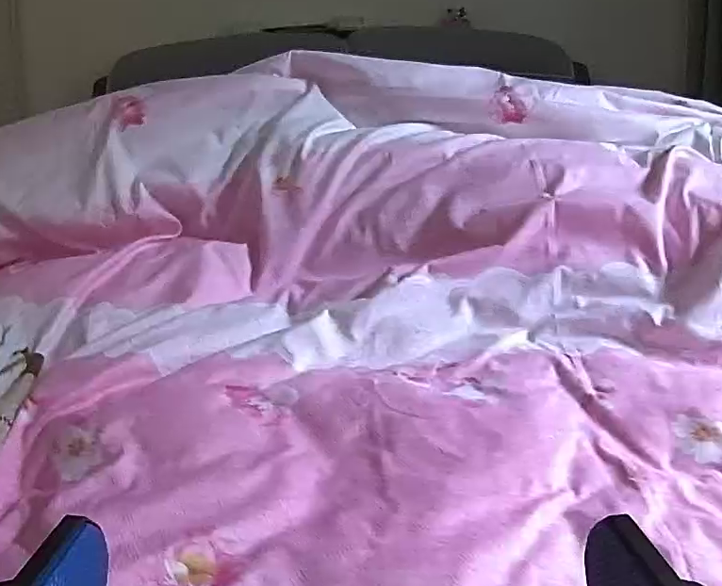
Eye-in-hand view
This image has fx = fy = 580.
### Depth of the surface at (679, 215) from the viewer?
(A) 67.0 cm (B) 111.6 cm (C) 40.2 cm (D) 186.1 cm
A

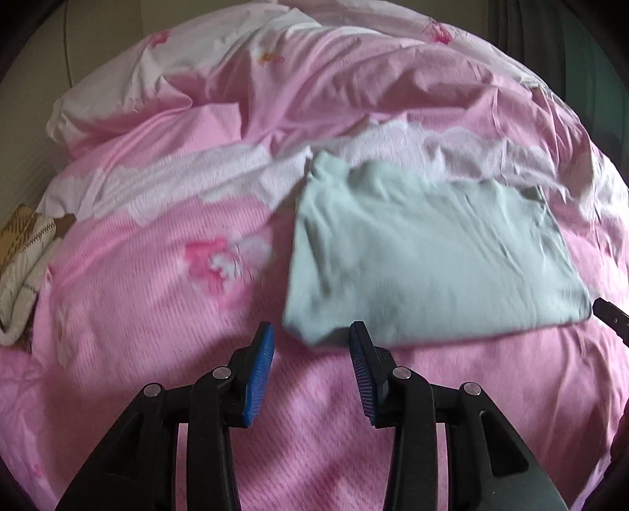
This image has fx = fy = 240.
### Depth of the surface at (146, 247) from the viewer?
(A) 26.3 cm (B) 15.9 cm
B

